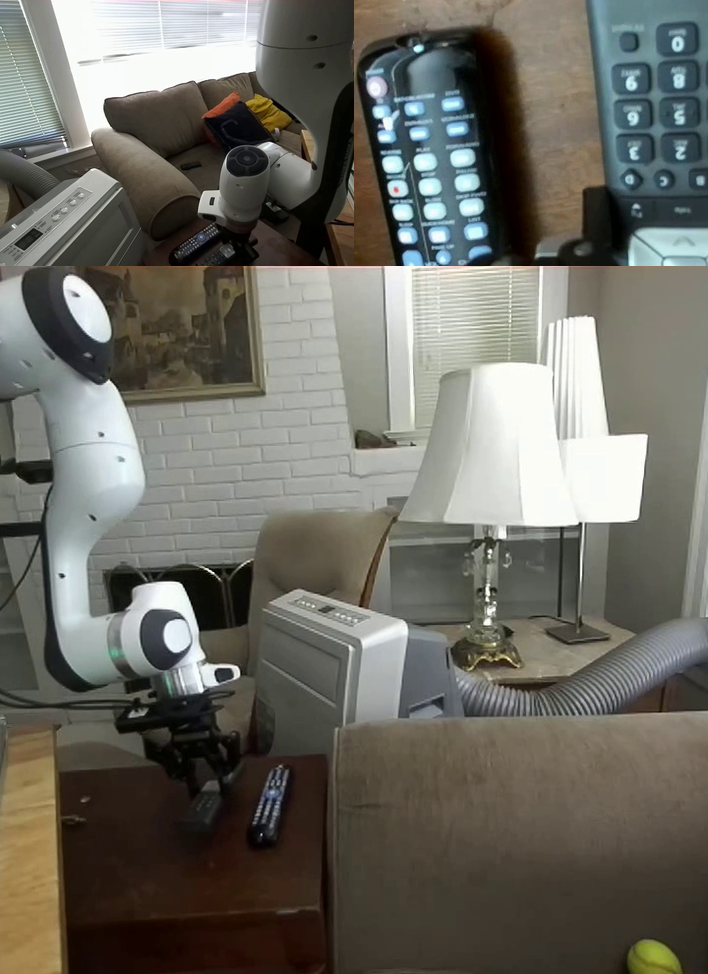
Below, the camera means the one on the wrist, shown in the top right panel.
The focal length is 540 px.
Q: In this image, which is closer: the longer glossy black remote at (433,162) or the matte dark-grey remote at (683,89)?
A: the matte dark-grey remote
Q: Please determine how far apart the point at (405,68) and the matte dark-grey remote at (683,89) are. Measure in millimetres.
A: around 113 mm
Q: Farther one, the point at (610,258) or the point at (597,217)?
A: the point at (597,217)
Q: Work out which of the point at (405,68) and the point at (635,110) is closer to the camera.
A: the point at (635,110)
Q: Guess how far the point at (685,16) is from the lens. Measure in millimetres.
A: around 140 mm
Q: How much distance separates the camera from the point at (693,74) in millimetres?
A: around 142 mm
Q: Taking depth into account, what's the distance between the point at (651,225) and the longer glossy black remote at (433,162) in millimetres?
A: around 94 mm
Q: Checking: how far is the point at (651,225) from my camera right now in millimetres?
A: around 157 mm
